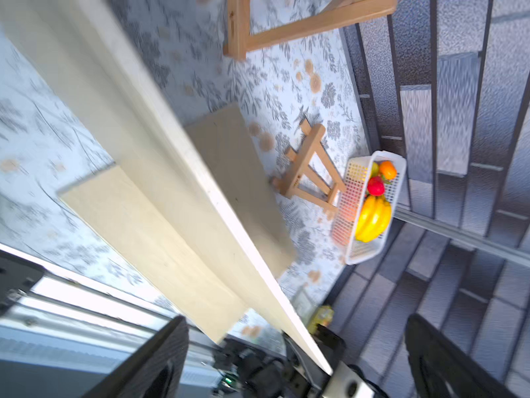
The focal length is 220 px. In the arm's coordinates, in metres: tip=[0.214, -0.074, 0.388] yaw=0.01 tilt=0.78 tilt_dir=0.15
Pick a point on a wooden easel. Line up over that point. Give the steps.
Wooden easel: at (288, 187)
Where the gripper would land: (123, 165)
Error right in the picture ≈ 0.296 m
Error up in the picture ≈ -0.091 m
Picture right, in the arm's axes = (cos(yaw), sin(yaw)) = (cos(0.01), sin(0.01)) = (1.000, 0.010)
Picture up, in the arm's axes = (-sin(yaw), cos(yaw)) = (-0.010, 1.000)
Move = error right · picture right + error up · picture up = 0.296 · (1.000, 0.010) + (-0.091) · (-0.010, 1.000) = (0.297, -0.088) m
New position = tip + move = (0.214, -0.074) + (0.297, -0.088) = (0.511, -0.162) m
Length of the move = √(0.297² + (-0.088)²) = 0.310 m
Already lined up (within 0.02 m)? 0.310 ≥ 0.02, so no
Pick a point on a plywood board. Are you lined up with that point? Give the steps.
Plywood board: at (109, 202)
Where the gripper would land: (123, 165)
Error right in the picture ≈ -0.029 m
Error up in the picture ≈ -0.048 m
Picture right, in the arm's axes = (cos(yaw), sin(yaw)) = (cos(0.01), sin(0.01)) = (1.000, 0.010)
Picture up, in the arm's axes = (-sin(yaw), cos(yaw)) = (-0.010, 1.000)
Move = error right · picture right + error up · picture up = -0.029 · (1.000, 0.010) + (-0.048) · (-0.010, 1.000) = (-0.029, -0.048) m
New position = tip + move = (0.214, -0.074) + (-0.029, -0.048) = (0.185, -0.122) m
Length of the move = √((-0.029)² + (-0.048)²) = 0.056 m
Lined up (within 0.02 m)? 0.056 ≥ 0.02, so no
